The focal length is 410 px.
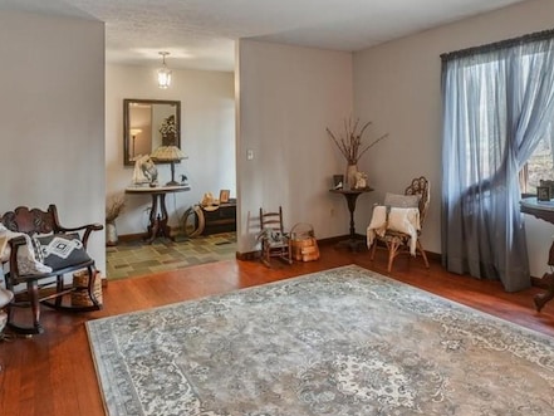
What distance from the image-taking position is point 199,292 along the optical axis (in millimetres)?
3773

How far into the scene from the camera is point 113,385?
7.67 feet

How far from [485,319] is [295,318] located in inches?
53.9

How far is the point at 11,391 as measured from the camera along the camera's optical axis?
2350 mm

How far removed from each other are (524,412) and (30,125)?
13.6 ft

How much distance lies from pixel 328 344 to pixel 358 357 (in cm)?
24

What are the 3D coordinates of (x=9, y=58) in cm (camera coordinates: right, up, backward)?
(-232, 131, -361)

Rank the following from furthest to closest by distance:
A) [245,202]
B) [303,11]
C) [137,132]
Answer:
[137,132]
[245,202]
[303,11]

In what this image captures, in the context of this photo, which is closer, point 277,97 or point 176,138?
point 277,97

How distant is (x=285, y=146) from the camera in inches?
197

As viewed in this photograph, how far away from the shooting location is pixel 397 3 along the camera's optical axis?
11.2ft

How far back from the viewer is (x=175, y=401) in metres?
2.16

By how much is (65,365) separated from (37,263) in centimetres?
79

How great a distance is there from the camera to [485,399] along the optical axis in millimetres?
2057

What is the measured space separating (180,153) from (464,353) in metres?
4.74

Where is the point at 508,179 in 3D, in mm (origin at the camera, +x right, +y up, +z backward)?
(2045, 258, -3519)

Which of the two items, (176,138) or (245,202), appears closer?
(245,202)

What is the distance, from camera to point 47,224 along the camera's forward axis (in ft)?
11.8

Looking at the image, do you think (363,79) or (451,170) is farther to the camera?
(363,79)

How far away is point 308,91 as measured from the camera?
16.7 ft

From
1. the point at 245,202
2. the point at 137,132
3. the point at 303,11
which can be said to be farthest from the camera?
the point at 137,132

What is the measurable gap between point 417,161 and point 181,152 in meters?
3.45

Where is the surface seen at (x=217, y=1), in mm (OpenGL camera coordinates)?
(-495, 1741, -3359)
